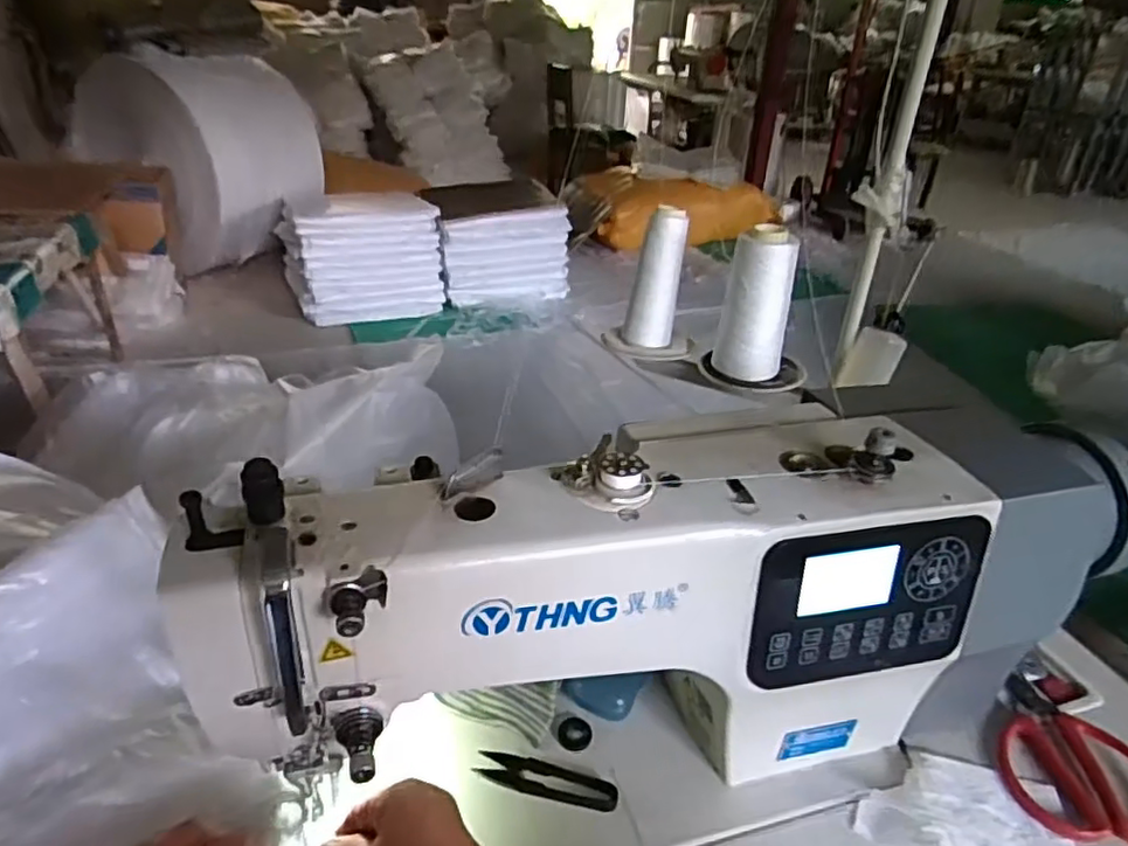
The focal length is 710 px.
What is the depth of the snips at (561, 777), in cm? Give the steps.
Opposite edges: (472, 768), (617, 804)
True span ≈ 10.3 cm
Span in pixels = √((617 − 472)² + (804 − 768)²) = 149 px
Distance from the camera = focal length × true span ÷ span in pixels = 710 × 10.3 ÷ 149 = 49.1 cm
